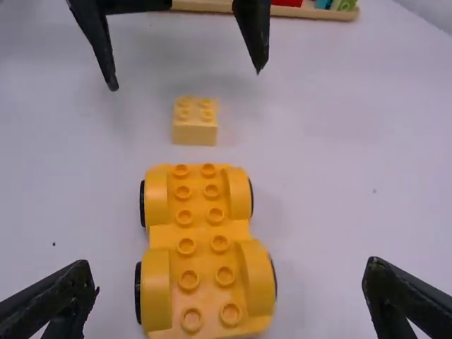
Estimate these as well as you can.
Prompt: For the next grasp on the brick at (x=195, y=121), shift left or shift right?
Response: It's left for the brick at (x=195, y=121).

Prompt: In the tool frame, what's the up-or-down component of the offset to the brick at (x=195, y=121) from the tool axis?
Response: The brick at (x=195, y=121) is 1.9 cm up.

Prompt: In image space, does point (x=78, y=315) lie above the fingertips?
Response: No.

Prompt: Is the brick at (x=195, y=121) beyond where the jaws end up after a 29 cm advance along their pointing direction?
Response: no

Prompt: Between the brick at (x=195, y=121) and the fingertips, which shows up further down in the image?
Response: In the image, the fingertips appear further down.

